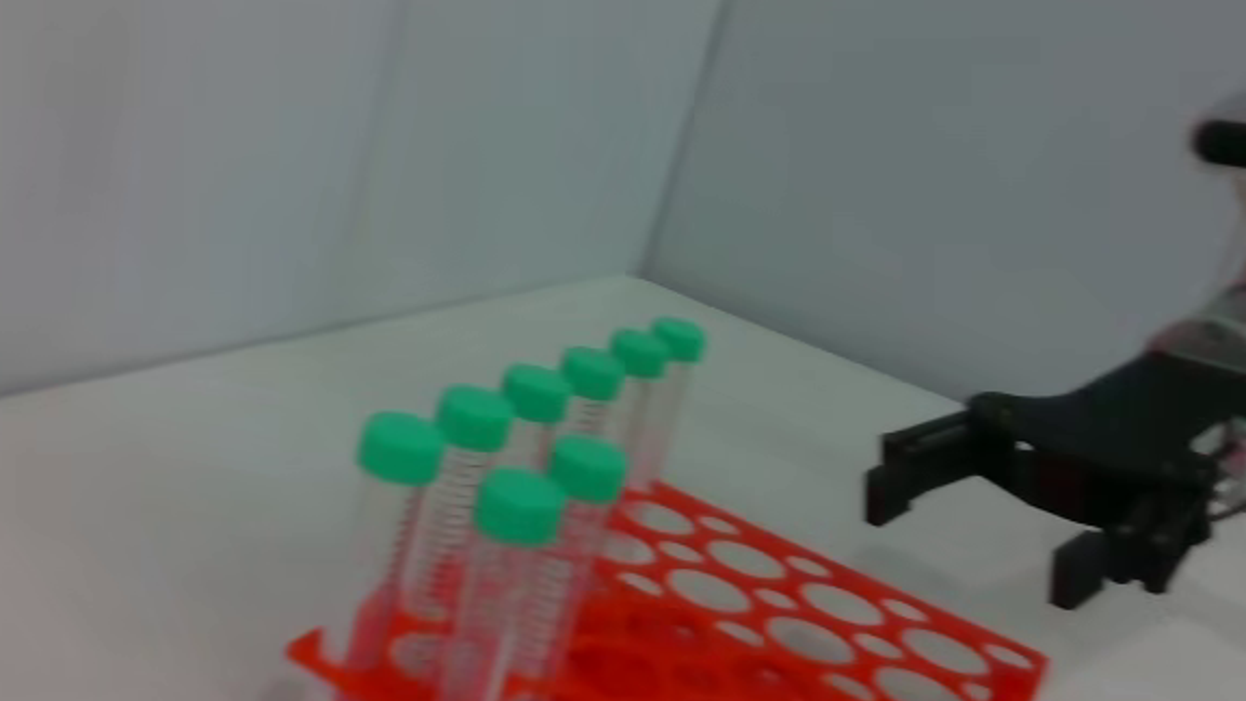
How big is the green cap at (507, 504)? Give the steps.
Real span ≈ 2.0 cm
Opposite edges: (478, 499), (560, 515)
Apparent span = √((560 - 478)² + (515 - 499)²) = 84 px
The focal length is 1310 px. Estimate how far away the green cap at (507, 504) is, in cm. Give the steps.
Depth = focal length × real span / apparent span = 1310 × 2.0 / 84 = 31.2 cm
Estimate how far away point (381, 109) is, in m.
0.69
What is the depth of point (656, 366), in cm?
44.5
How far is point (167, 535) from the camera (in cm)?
48.3
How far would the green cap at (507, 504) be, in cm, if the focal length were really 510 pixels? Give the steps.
Depth = focal length × real span / apparent span = 510 × 2.0 / 84 = 12.1 cm
